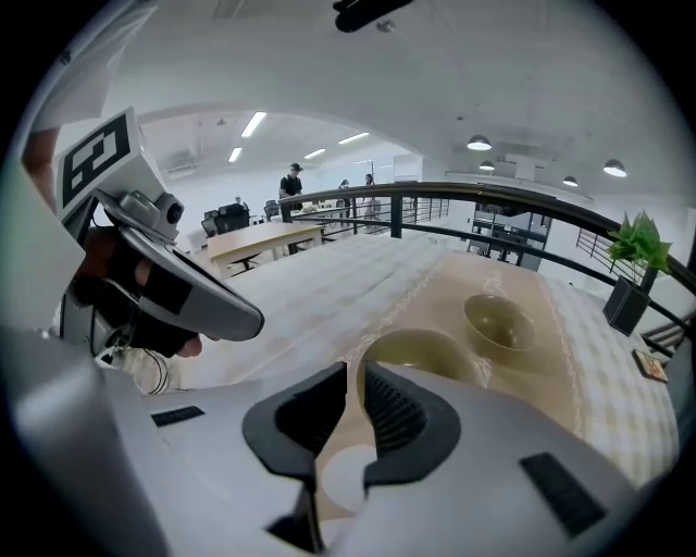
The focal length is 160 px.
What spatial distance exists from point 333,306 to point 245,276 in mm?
338

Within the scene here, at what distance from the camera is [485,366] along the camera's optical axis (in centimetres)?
16.7

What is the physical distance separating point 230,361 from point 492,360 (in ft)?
1.21

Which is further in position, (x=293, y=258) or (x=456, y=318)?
(x=293, y=258)

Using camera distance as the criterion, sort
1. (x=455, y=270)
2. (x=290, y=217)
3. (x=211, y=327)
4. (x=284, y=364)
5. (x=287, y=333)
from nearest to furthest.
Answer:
(x=211, y=327) < (x=284, y=364) < (x=287, y=333) < (x=455, y=270) < (x=290, y=217)

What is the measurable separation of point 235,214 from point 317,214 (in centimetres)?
129.2

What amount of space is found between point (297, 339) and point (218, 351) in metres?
0.14

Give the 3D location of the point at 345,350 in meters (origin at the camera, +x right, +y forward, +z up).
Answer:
(-0.013, 0.217, -0.097)

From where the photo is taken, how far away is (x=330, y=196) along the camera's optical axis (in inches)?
46.29

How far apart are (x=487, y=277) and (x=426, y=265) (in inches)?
6.76

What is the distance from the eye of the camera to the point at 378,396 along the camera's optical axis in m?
0.08

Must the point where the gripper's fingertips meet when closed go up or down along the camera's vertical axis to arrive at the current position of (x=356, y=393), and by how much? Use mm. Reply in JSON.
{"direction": "down", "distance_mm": 72}

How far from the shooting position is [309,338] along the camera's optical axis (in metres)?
0.24

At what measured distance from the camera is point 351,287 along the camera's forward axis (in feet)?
1.19

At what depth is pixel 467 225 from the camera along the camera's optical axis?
201.60 inches

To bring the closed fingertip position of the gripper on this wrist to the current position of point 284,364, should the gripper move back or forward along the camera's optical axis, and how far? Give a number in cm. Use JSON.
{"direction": "forward", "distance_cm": 9.0}

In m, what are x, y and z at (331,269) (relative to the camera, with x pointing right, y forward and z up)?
(-0.066, 0.458, 0.032)

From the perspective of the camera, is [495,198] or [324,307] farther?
[495,198]

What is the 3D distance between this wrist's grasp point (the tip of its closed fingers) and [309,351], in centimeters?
13.2

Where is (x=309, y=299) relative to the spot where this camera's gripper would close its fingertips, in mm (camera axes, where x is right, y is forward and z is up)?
(-86, 226, 13)

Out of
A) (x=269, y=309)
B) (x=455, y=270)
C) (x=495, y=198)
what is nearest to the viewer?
(x=269, y=309)

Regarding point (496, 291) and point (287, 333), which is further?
point (496, 291)

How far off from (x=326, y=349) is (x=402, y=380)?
0.16 m

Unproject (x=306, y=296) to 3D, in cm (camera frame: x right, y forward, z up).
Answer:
(-10.3, 34.2, -3.4)

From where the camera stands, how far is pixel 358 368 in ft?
0.62

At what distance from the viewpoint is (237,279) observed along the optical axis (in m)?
0.44

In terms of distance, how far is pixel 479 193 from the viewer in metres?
0.55
